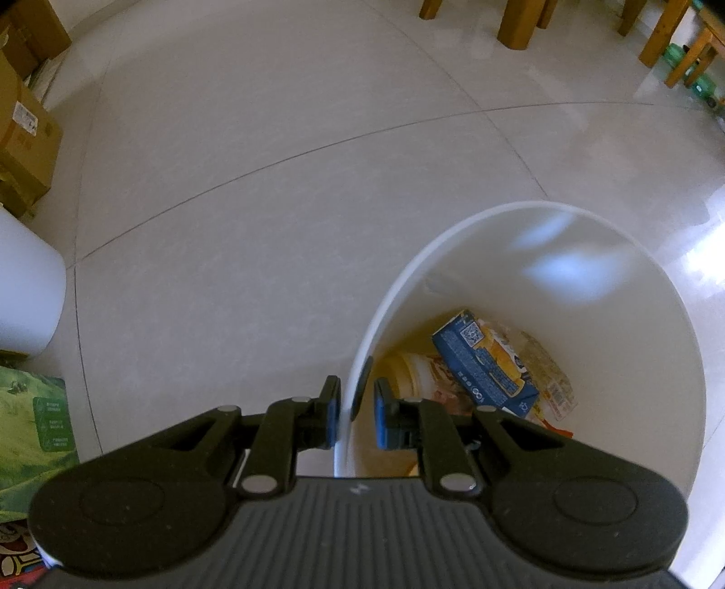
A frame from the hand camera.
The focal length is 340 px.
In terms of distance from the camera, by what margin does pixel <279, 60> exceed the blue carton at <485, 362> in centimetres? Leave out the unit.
28.6

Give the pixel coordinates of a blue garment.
not in view

